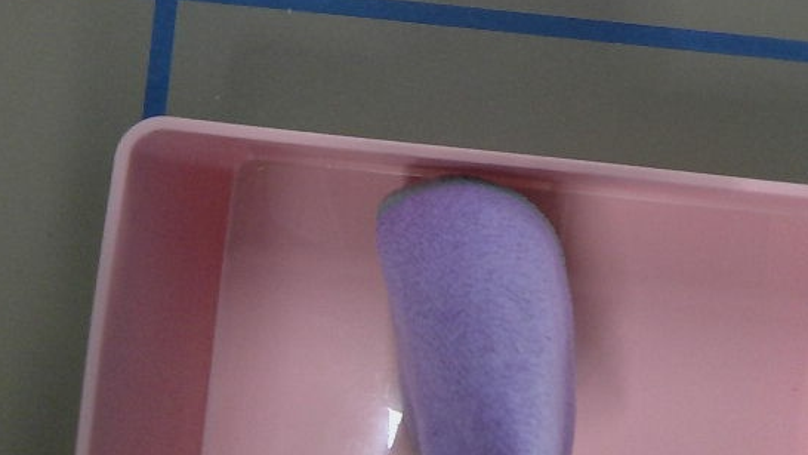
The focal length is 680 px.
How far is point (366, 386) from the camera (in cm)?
31.1
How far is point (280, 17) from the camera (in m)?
0.32
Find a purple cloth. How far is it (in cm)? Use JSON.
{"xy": [469, 252], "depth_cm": 23.2}
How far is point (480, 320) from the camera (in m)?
0.22
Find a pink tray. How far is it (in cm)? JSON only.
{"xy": [752, 314], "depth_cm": 32.1}
